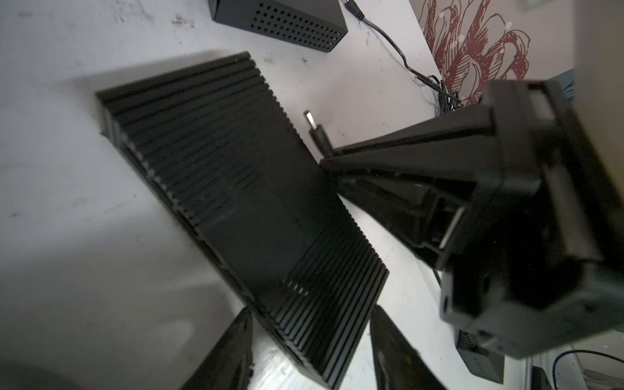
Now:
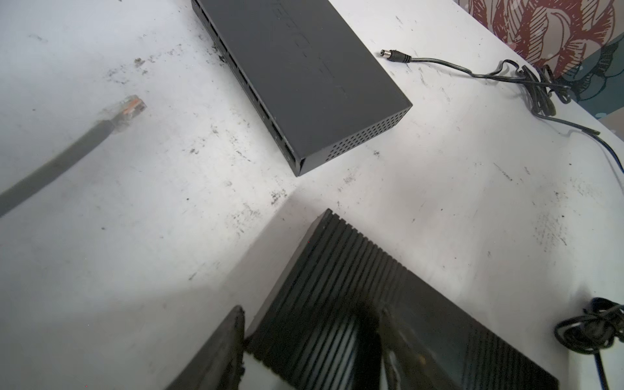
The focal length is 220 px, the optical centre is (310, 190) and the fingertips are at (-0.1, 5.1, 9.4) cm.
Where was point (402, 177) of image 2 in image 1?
[319, 92]
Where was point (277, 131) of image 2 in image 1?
out of view
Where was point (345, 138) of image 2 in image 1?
[274, 6]
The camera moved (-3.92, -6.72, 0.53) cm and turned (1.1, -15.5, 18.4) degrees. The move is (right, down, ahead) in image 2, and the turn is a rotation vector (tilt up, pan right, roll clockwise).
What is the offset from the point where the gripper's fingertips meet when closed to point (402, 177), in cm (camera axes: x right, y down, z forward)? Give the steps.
In image 1: (319, 92)
Lens distortion: small
Corrected for the turn = (319, 92) rotated by (-1.1, 15.5, -18.4) degrees = (347, 87)
Shift in y = 87 - 177 = -90 px
Pixels from centre = 87 - 190 = -103 px
Depth = (focal length * move down - pixels from centre * move ahead) / shift = (220 * (-6.72) - (-103) * 0.53) / (-90) = (-1478.4 - (-54.59)) / (-90) = -1423.81 / (-90) = 15.8 cm
Right of the camera = (x - centre x) * depth / focal length = (402 - 310) * 15.8 / 220 = 6.6 cm
Down from the camera = (y - centre y) * depth / focal length = (177 - 190) * 15.8 / 220 = -0.9 cm
From the fingertips = (right, down, depth) - fingertips = (6.6, -0.9, 15.8) - (-0.1, 5.1, 9.4) = (6.7, -6.0, 6.4) cm
Would the fingertips close on that exact spot? no
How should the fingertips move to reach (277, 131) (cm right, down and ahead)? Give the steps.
In image 1: out of view, so can't triangulate
Estimated depth: about 14.0 cm
Right of the camera: about -2.1 cm
Down from the camera: about -3.5 cm
From the fingertips = (right, down, depth) - fingertips = (-2.1, -3.5, 14.0) - (-0.1, 5.1, 9.4) = (-2.0, -8.6, 4.6) cm
Would the fingertips close on that exact spot? no
